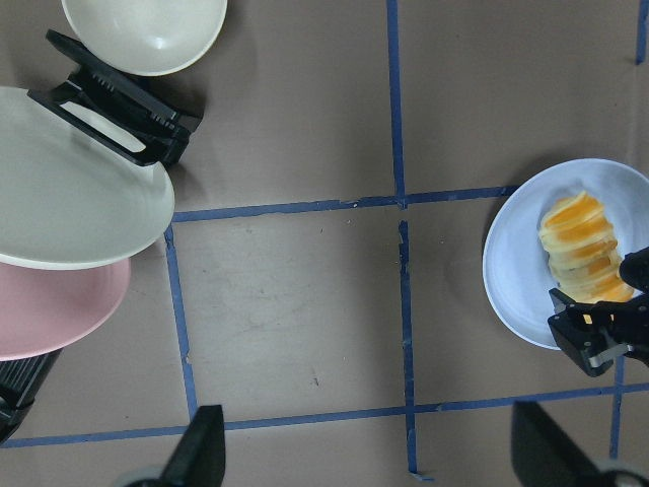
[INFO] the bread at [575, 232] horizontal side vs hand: right
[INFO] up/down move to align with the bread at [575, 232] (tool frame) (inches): up: 1.4
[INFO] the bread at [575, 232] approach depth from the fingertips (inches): 11.8
